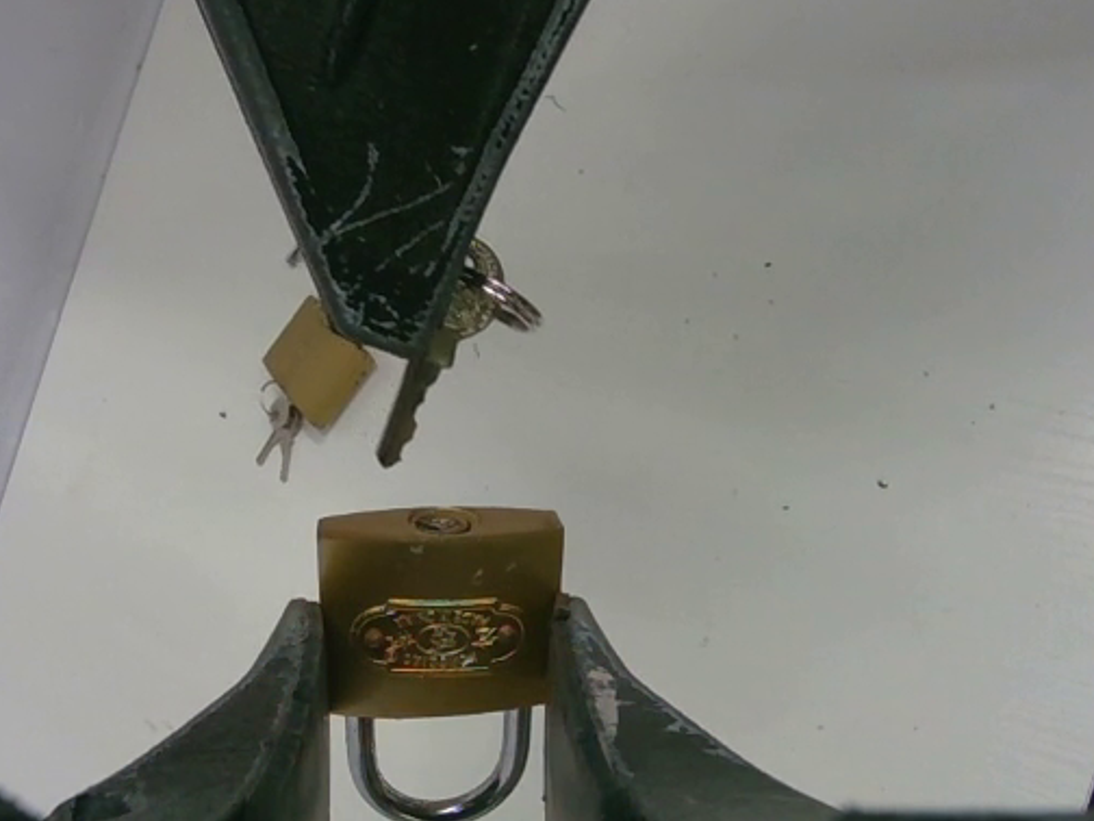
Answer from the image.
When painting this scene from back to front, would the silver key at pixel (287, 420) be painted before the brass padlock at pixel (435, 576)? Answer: yes
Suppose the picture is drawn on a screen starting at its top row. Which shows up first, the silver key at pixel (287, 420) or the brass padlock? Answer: the silver key
